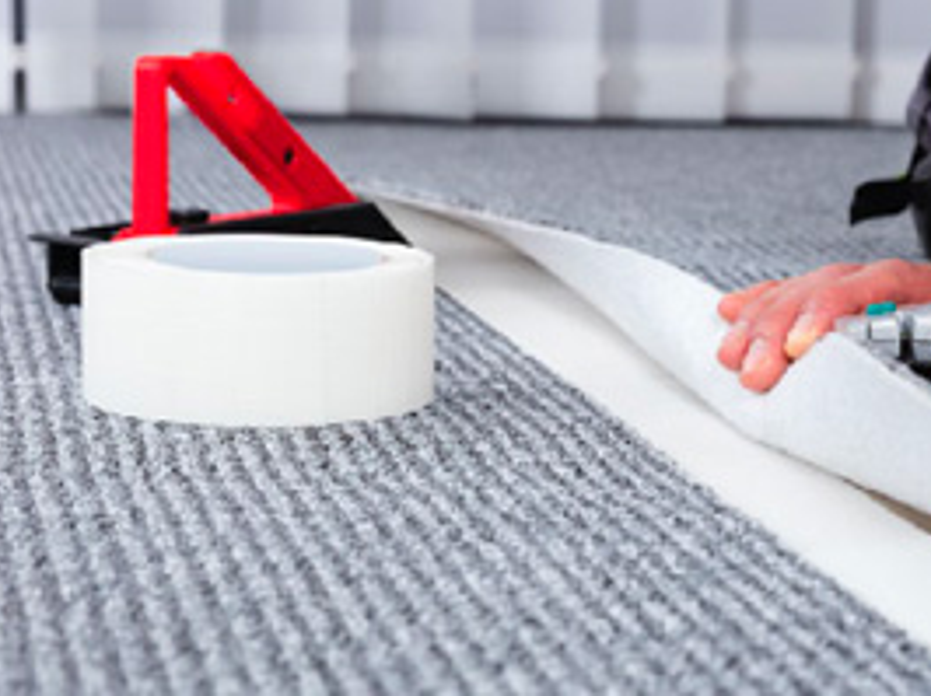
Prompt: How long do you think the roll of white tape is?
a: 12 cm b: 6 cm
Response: a

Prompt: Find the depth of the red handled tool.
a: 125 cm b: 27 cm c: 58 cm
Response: a

